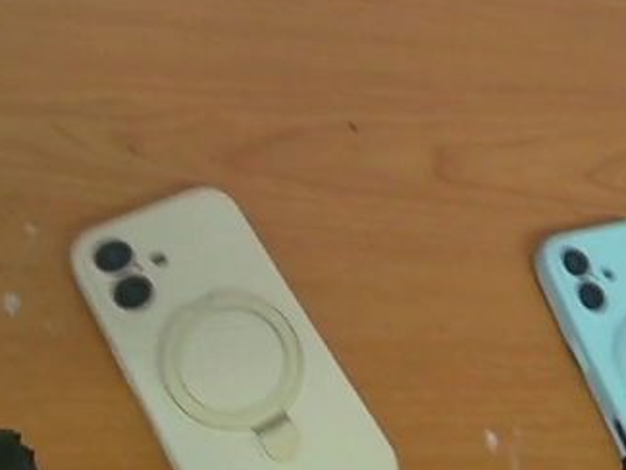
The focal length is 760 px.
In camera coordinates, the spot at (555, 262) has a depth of 36.1 cm.
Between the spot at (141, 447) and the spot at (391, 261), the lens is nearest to the spot at (141, 447).
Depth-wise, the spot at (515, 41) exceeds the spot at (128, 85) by 8.2 cm.
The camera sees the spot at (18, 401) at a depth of 28.7 cm.
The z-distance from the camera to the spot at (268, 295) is 31.9 cm.
